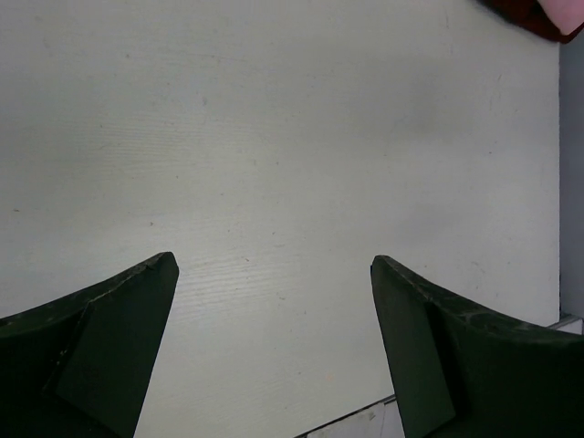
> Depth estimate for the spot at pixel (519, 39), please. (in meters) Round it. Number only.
0.53
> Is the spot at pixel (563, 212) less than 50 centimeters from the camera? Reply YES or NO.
NO.
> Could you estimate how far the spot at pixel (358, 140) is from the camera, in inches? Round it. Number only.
16
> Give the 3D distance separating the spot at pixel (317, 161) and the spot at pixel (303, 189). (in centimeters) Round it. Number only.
3
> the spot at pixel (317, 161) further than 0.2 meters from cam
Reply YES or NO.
YES.
